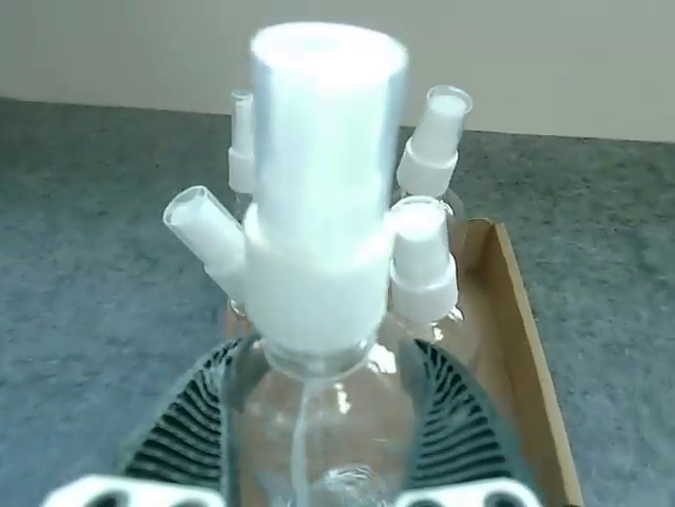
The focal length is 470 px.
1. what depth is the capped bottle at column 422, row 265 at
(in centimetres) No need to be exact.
Approx. 15 centimetres.
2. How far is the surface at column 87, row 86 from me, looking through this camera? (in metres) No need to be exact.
Approx. 0.52 metres.
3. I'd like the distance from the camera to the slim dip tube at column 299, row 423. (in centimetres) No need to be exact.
Approx. 10 centimetres.
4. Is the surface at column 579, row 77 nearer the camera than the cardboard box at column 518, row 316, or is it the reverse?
The cardboard box at column 518, row 316.
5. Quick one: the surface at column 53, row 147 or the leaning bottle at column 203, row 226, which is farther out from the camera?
The surface at column 53, row 147.
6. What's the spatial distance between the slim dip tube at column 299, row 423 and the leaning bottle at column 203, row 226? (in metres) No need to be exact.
Approx. 0.08 metres.
